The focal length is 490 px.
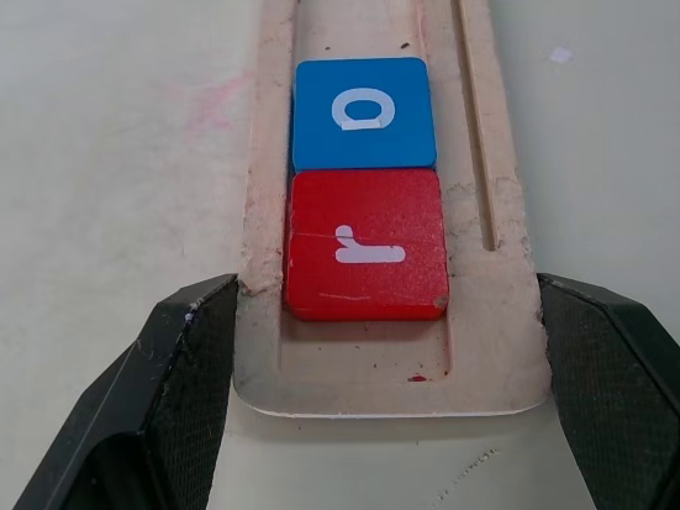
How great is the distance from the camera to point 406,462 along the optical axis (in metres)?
0.090

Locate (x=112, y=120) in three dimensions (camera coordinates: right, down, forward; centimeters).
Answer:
(-5.9, -3.5, 12.5)

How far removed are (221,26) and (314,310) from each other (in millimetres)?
89

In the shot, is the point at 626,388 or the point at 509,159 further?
the point at 509,159

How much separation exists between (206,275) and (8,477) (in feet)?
0.176

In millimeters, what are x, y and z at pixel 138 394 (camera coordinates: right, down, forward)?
(-26, 18, 63)

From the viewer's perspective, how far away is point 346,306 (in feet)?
0.302

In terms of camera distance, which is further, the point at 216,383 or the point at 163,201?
the point at 163,201

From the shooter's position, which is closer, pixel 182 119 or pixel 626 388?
pixel 626 388

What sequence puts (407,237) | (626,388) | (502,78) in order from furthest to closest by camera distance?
(502,78)
(407,237)
(626,388)

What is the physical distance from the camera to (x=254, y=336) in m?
0.096

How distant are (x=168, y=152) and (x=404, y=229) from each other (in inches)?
2.50

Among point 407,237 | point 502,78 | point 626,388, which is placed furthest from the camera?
point 502,78

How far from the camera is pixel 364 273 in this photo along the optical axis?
0.307 ft

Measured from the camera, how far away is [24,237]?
0.373 ft

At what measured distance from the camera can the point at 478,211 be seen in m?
0.103

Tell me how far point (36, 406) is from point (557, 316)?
4.13 inches

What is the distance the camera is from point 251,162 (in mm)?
111

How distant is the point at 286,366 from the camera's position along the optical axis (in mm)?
94

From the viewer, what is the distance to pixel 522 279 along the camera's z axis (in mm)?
97

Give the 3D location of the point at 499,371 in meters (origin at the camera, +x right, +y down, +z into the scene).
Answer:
(0.030, 0.022, 0.091)

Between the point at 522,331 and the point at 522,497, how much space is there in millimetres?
30

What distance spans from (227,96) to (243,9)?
30mm
